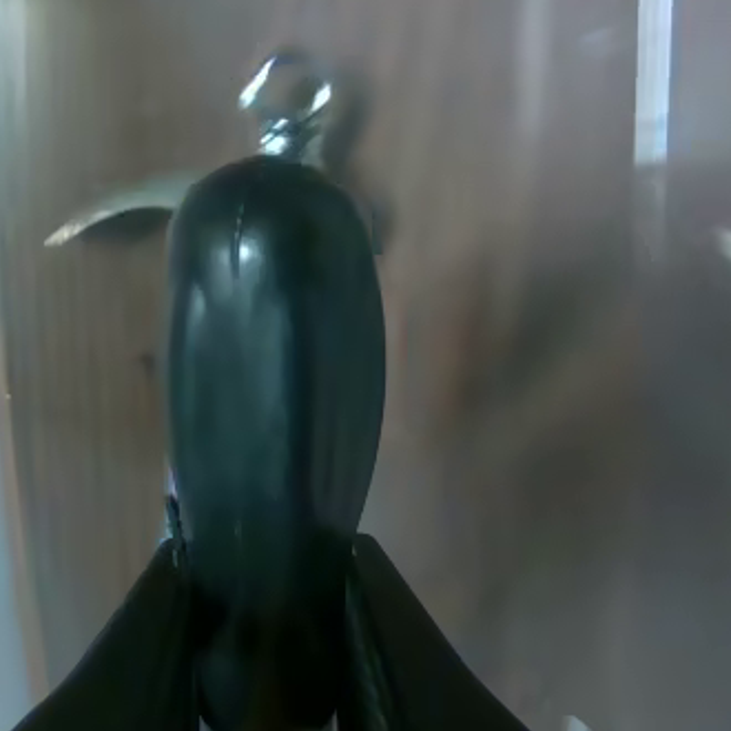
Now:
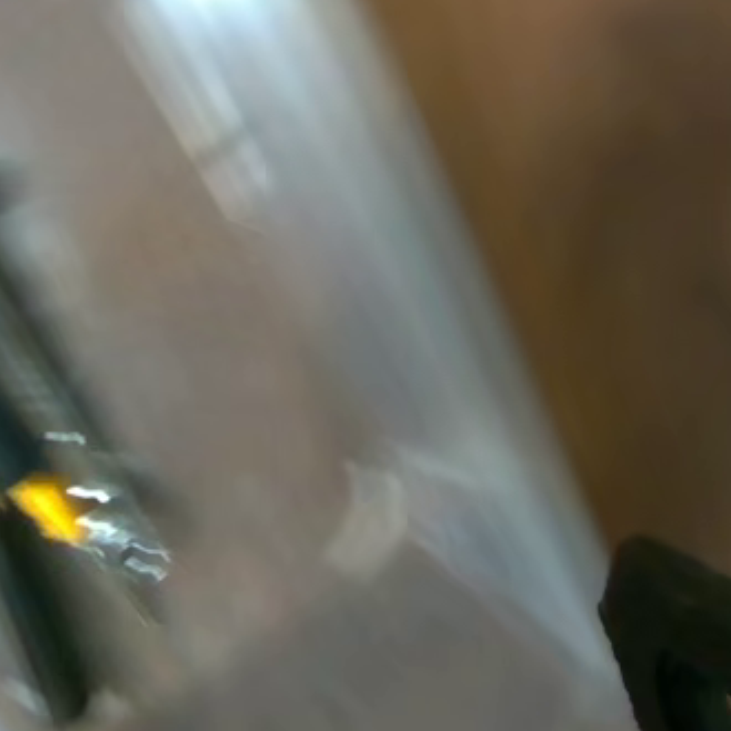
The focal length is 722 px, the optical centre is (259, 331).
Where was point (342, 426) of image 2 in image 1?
[561, 652]
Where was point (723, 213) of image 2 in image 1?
out of view
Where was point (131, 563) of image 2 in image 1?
hidden
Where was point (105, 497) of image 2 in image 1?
hidden
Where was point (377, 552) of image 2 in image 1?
out of view
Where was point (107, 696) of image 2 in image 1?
out of view
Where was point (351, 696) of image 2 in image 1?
out of view
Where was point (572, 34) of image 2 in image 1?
out of view
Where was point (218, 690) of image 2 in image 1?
out of view
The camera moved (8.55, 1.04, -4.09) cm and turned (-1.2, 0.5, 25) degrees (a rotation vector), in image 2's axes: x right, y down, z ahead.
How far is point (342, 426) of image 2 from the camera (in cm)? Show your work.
Match in image 1: (561, 652)
Lens distortion: small
Corrected for the turn = (561, 652) rotated by (1.2, -0.5, -25) degrees = (655, 479)
Shift in x = 655 - 342 = 313 px
Pixels from centre = 655 - 259 = 396 px
Depth = (focal length × move right - pixels from centre × move ahead) / shift = (722 × 8.55 - 396 × (-4.09)) / 313 = (6173.1 - (-1619.64)) / 313 = 7792.74 / 313 = 24.9 cm
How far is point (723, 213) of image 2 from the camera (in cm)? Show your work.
Match in image 1: out of view, so can't triangulate
Depth by eye ≈ 25.6 cm
